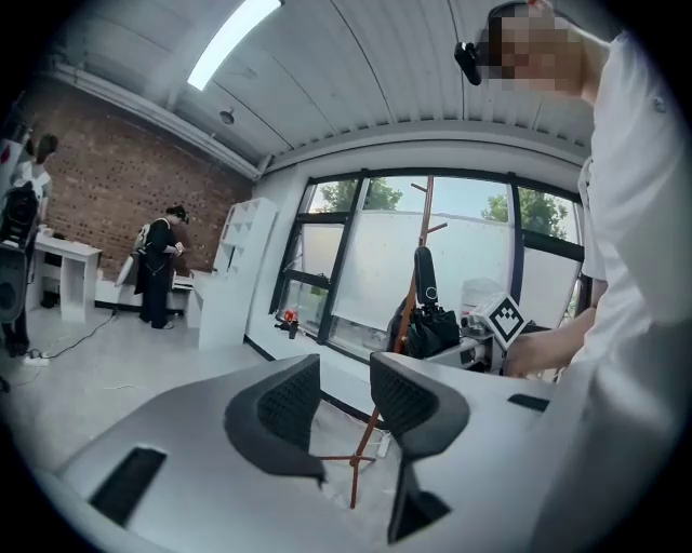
Range to the point near x=427, y=315 (cm)?
=> 24 cm, roughly.
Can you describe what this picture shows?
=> A fisheye view past two dark gripper jaws shows a bright room with a brick wall, large windows, white furniture and several people, one of them close by on the right in a white top.
Is the coat rack near x=423, y=231 nearer to the camera than the spot at x=225, y=278, or the other way round?
=> Going with the coat rack near x=423, y=231.
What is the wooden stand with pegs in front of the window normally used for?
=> It is normally used for hanging up coats, hats and bags.
Estimate the distance from the camera to the spot at x=342, y=256. Use cm.
=> I'd estimate 178 cm.
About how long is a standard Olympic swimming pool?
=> 50 metres.
Guess how far the spot at x=454, y=283 is from the lens. Use cm.
=> Roughly 130 cm from the viewpoint.
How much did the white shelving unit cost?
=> The photo can't show that.
